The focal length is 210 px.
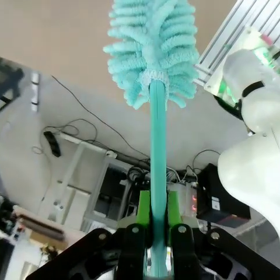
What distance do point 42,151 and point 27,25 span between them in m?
2.114

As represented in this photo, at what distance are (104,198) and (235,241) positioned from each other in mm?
2344

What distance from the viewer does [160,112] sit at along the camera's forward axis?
13.2cm

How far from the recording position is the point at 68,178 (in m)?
1.733

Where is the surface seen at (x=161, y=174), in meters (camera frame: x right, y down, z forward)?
(0.013, 0.021, 0.128)

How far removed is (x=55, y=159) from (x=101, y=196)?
703 mm

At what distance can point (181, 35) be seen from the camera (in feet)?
0.456

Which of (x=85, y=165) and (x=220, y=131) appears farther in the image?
(x=85, y=165)

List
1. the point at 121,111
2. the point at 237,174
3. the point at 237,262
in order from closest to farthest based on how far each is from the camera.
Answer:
the point at 237,262, the point at 237,174, the point at 121,111

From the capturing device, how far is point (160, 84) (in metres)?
0.132

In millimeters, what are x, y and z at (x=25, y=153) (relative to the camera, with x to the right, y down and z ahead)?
(-1463, 167, 2427)

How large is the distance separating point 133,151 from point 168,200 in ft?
6.187

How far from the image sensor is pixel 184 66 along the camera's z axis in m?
0.143

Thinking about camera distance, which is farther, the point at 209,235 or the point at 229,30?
the point at 229,30

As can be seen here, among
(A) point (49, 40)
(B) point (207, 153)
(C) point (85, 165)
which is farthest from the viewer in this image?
(C) point (85, 165)

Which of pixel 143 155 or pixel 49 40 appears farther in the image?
pixel 143 155

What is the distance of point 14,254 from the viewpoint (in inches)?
184.96

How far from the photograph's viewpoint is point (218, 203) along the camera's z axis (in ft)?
5.595

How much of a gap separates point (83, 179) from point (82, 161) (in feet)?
1.243

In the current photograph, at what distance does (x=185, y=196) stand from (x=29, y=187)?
99.73 inches

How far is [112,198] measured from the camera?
2282mm

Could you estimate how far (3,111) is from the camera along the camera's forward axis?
6.368 ft

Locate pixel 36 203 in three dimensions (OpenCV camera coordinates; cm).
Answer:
(-196.9, 117.2, 355.3)
